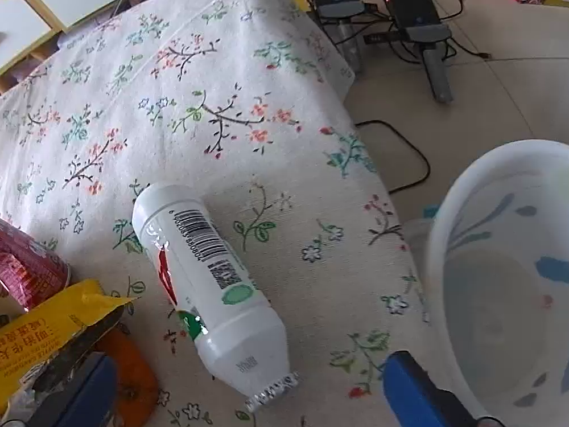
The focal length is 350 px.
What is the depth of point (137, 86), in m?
0.24
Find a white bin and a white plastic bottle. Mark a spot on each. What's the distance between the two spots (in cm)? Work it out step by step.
White bin: at (544, 279), depth ≈ 26.0 cm
White plastic bottle: at (209, 290), depth ≈ 13.9 cm
Difference in the image plane ≈ 31.1 cm
Depth difference = 26.0 - 13.9 = 12.1 cm
Total distance = √(difference in the image plane² + depth difference²) = √(31.1² + 12.1²) = 33.4 cm
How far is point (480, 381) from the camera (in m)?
0.28
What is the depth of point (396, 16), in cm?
44.3
